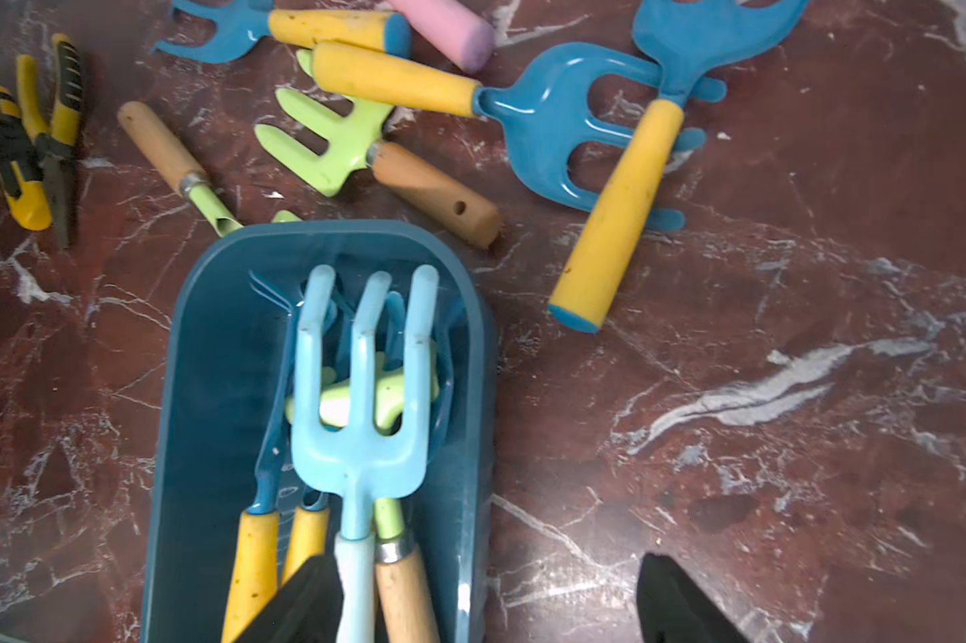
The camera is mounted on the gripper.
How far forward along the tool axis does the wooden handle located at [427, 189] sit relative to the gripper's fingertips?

176 millimeters.

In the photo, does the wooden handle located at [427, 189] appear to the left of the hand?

Yes.

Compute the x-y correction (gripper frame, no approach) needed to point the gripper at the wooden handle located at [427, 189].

32 millimeters to the left, 40 millimeters up.

